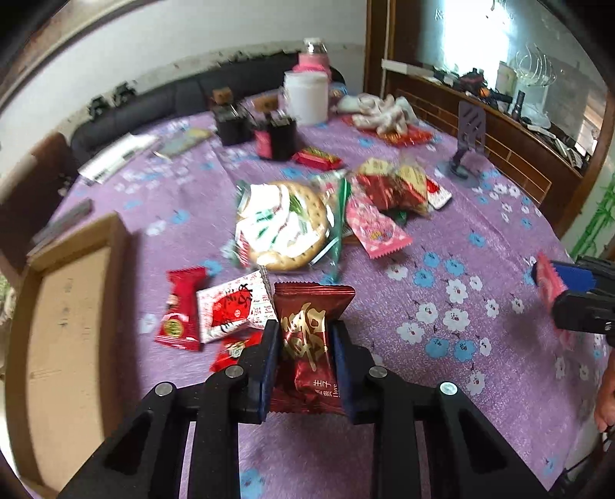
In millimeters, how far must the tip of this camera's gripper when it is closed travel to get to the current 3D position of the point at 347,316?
50

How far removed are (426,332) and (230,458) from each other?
6.33 inches

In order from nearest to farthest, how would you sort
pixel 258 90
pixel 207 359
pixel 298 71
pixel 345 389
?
pixel 345 389 < pixel 207 359 < pixel 298 71 < pixel 258 90

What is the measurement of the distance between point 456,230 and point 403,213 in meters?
0.077

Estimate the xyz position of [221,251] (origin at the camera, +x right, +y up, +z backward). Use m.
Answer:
(-0.076, 0.012, -0.209)

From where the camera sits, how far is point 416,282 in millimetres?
186

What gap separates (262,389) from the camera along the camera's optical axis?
0.073 m

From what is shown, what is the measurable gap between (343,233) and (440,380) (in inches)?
5.47

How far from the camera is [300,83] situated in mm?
335

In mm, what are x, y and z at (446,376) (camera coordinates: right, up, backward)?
(103, -81, -134)

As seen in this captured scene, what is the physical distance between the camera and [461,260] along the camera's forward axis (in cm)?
20.0

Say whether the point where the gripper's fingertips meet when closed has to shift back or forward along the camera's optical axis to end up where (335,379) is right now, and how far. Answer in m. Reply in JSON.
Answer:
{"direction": "back", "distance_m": 0.030}

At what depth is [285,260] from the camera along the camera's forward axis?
18.0 cm

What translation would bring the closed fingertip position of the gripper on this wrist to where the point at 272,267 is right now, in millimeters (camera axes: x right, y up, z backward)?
(-24, 33, -52)

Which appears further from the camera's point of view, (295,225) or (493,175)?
(493,175)

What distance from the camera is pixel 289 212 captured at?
18.4cm

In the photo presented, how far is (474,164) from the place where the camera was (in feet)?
1.055

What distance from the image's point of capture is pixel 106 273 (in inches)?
5.94

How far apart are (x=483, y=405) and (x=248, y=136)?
18.27 inches

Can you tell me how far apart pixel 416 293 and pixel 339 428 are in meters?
0.121

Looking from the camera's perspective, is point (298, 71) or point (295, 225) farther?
point (298, 71)

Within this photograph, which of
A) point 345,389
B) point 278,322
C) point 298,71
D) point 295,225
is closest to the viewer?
point 345,389

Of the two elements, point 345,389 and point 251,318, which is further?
point 251,318

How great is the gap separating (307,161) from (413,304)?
22.3cm

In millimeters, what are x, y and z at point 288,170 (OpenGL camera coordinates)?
(-20, 123, -289)

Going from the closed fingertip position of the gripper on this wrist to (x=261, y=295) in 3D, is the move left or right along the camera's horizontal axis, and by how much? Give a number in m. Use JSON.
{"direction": "left", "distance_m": 0.029}

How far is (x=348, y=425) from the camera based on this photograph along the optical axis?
4.74 inches
